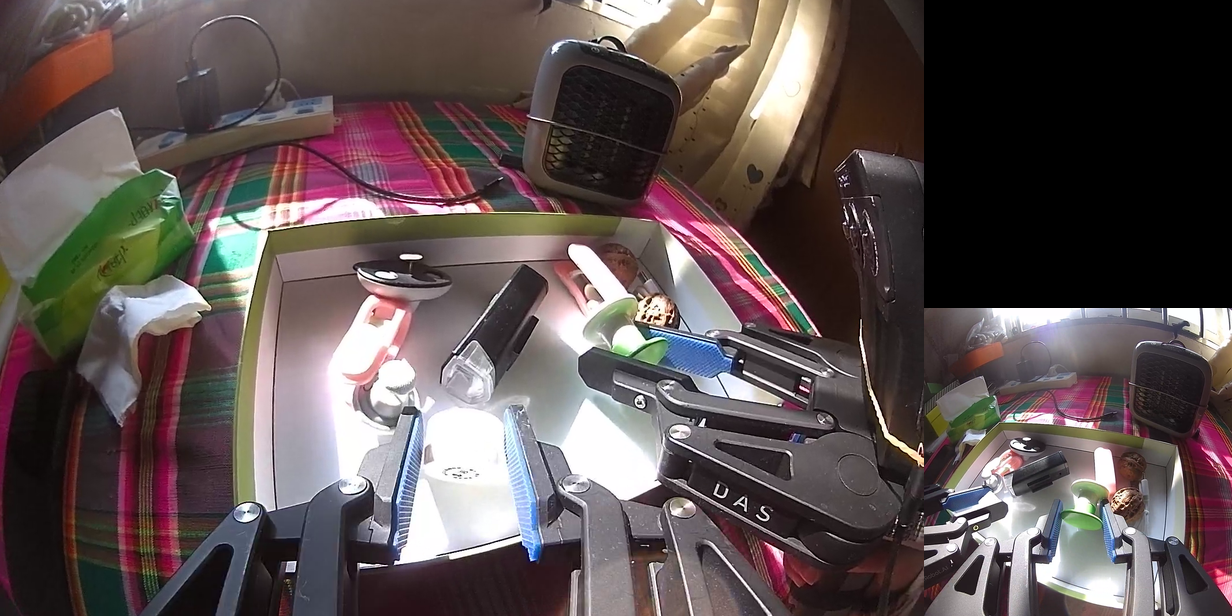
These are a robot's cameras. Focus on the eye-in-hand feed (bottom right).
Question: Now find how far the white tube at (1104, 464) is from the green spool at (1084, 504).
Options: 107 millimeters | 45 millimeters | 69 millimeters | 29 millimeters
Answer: 45 millimeters

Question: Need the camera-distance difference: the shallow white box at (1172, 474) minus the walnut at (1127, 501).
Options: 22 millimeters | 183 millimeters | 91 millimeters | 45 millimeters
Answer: 22 millimeters

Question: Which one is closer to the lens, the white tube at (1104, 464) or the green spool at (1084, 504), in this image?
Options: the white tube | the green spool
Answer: the green spool

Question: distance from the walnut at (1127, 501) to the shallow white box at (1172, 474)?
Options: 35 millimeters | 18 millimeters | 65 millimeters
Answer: 65 millimeters

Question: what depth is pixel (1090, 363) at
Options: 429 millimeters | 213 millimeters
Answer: 429 millimeters

